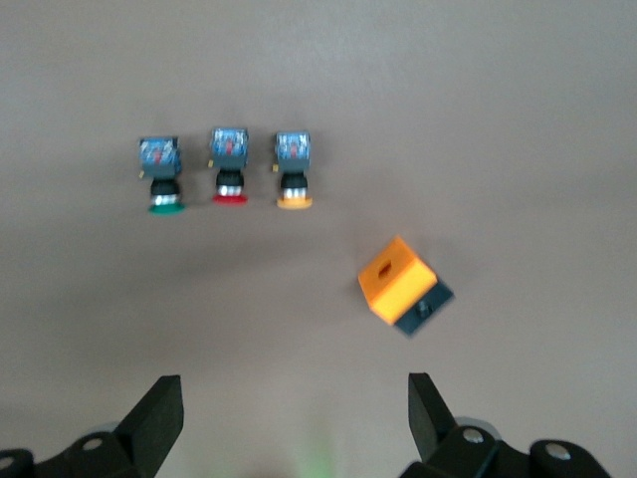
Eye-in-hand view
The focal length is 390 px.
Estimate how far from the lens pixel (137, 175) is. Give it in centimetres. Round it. approximately 41 centimetres
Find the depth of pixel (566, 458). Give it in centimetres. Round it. approximately 9 centimetres
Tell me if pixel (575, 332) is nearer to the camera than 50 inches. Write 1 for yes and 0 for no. 1
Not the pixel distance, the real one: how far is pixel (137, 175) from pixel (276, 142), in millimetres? approximately 154 millimetres
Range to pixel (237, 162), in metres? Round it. approximately 0.39 metres
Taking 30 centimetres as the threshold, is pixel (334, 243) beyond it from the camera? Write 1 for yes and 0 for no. 1
